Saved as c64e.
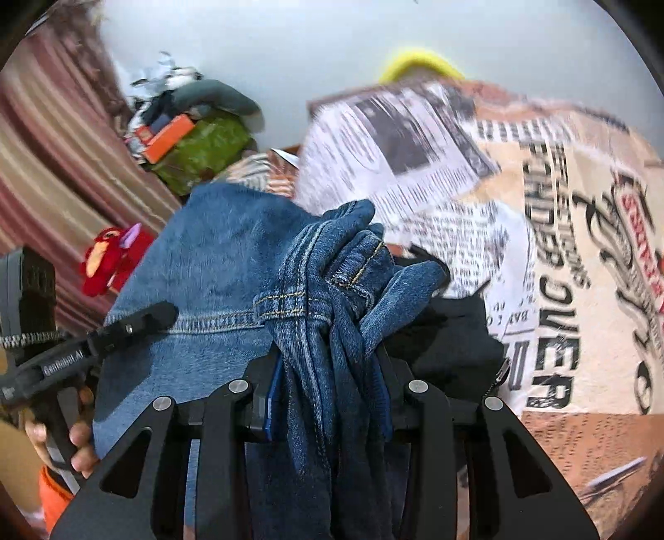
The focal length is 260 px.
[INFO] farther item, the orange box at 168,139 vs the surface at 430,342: The orange box at 168,139.
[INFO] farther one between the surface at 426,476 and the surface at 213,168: The surface at 213,168.
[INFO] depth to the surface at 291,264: 113 millimetres.
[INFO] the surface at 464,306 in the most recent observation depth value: 154 millimetres.
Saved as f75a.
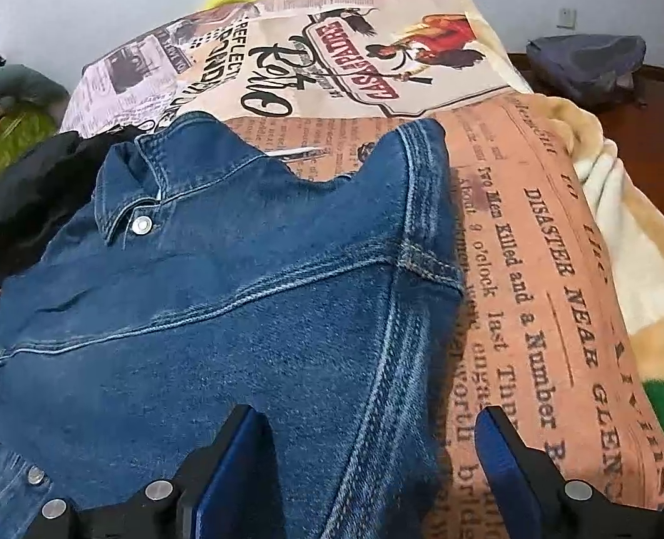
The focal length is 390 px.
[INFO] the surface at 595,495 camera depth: 57 millimetres.
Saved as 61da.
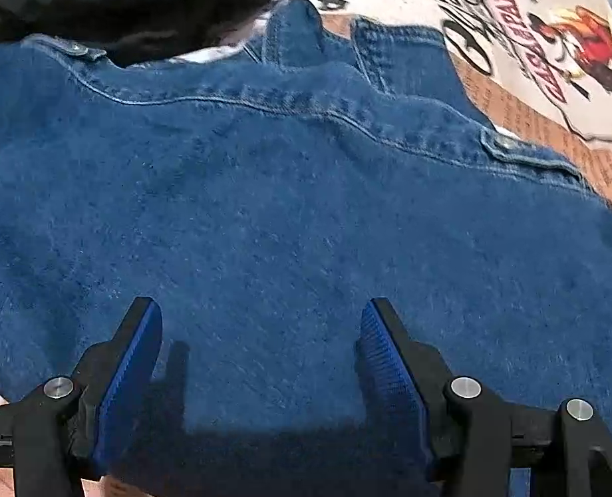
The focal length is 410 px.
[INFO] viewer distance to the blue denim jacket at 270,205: 184 millimetres.
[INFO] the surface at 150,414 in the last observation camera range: 130 millimetres.
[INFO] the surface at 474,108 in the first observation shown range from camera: 279 millimetres.
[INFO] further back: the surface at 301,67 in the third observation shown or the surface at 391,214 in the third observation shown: The surface at 301,67 in the third observation shown.
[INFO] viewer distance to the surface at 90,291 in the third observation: 153 millimetres.
